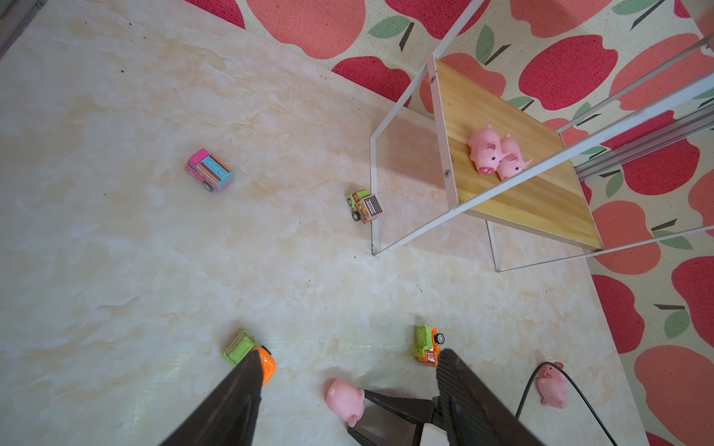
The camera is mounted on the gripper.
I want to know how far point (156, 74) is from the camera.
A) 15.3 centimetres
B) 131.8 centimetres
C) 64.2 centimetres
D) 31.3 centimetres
D
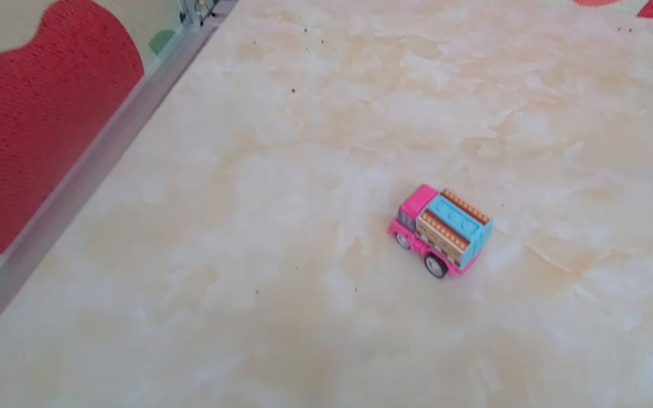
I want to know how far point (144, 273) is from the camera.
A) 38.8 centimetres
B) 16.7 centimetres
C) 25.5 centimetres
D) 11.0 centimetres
C
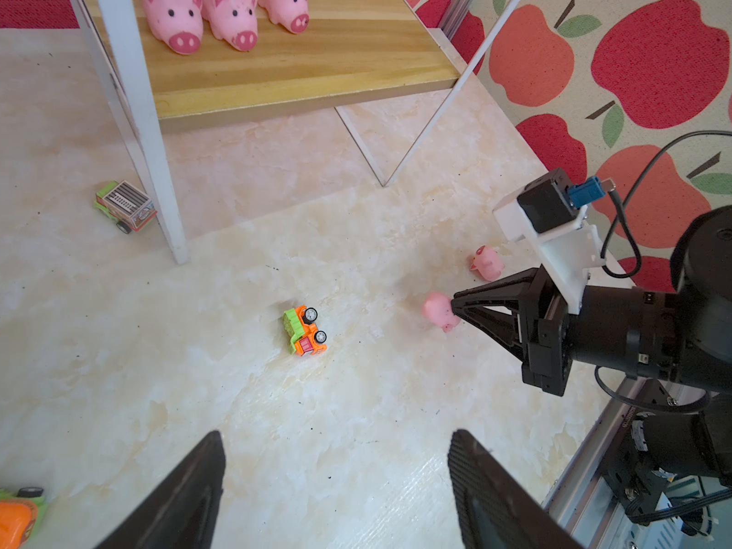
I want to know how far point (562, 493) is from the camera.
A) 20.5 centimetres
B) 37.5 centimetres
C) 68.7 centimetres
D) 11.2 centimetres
B
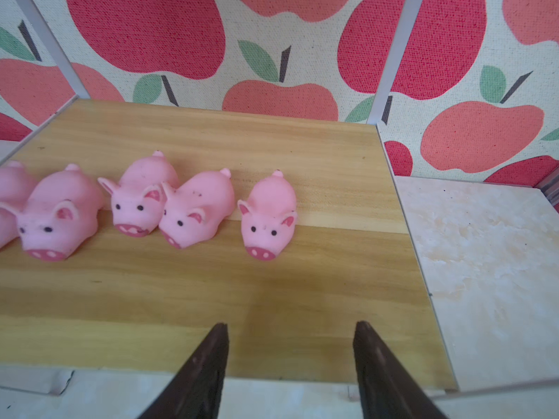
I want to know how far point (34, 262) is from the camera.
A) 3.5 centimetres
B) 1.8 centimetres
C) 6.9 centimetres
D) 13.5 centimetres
D
